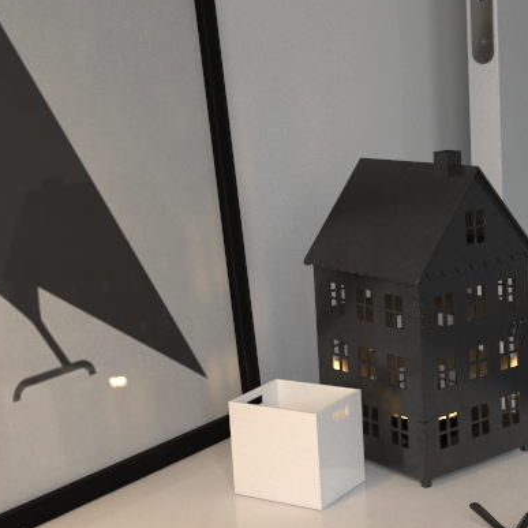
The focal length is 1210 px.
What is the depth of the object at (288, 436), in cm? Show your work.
Edge pixels: (231, 444), (363, 444)
Actual size ≈ 10.1 cm
Size in pixels = 363 - 231 = 132 px
Depth = focal length * actual size / size in pixels = 1210 * 10.1 / 132 = 92.6 cm
